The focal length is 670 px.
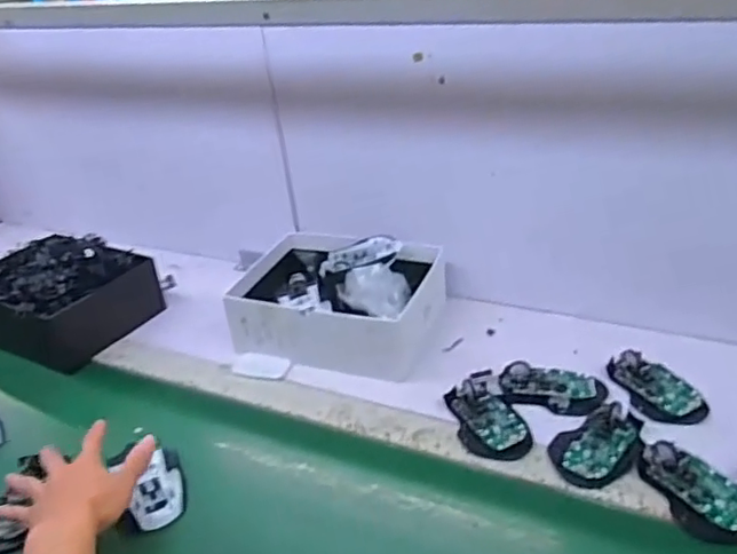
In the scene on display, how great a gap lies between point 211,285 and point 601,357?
58.4 centimetres

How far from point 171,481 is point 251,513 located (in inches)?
3.46

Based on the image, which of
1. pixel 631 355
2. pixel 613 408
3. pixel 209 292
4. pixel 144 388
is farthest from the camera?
pixel 209 292

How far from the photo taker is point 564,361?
0.81 meters

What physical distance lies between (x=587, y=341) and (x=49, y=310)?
0.68 m

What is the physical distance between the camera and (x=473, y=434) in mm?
701

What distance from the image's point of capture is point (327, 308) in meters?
0.84

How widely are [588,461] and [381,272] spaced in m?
0.31

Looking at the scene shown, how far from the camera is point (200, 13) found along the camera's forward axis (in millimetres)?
902

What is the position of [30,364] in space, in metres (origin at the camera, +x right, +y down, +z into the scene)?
(-0.462, 0.119, 0.910)

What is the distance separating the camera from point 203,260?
1137 millimetres

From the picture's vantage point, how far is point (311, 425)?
0.74 meters

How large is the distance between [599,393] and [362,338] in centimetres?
27.1

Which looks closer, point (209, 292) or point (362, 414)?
point (362, 414)

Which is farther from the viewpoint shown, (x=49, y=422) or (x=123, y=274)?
(x=123, y=274)

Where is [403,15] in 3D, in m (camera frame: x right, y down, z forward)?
(0.045, -0.337, 0.859)

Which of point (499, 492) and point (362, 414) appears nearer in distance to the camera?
point (499, 492)

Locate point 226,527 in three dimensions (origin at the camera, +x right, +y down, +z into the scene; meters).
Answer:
(-0.135, 0.236, 0.630)

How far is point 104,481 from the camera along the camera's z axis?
59.9 cm

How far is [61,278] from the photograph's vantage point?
88.8 centimetres

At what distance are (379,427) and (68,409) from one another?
396 millimetres

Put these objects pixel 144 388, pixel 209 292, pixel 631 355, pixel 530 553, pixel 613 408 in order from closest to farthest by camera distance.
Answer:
1. pixel 530 553
2. pixel 613 408
3. pixel 631 355
4. pixel 144 388
5. pixel 209 292

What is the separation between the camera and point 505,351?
32.65 inches
